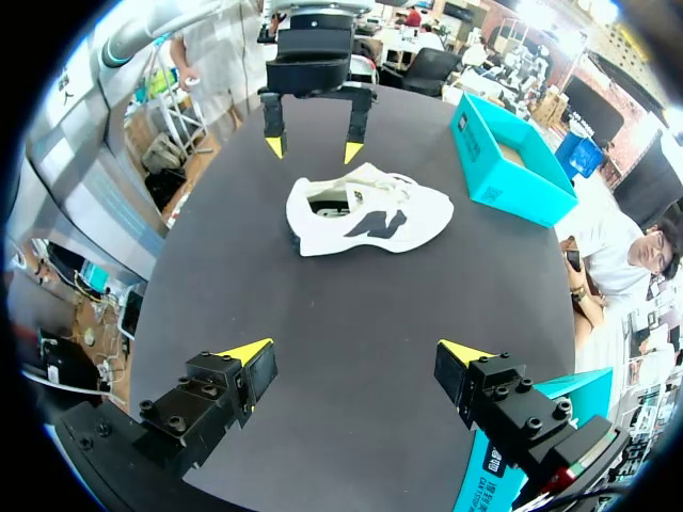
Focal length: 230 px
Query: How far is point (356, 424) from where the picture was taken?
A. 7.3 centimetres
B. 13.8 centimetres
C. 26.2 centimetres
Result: C.
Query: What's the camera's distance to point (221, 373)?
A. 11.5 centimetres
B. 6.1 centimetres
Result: B.
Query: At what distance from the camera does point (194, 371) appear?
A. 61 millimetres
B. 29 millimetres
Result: A.
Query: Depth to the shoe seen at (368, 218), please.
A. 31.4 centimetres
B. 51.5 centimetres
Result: A.
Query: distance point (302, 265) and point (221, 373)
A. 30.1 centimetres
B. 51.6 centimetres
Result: A.
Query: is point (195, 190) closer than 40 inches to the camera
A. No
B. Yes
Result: B.
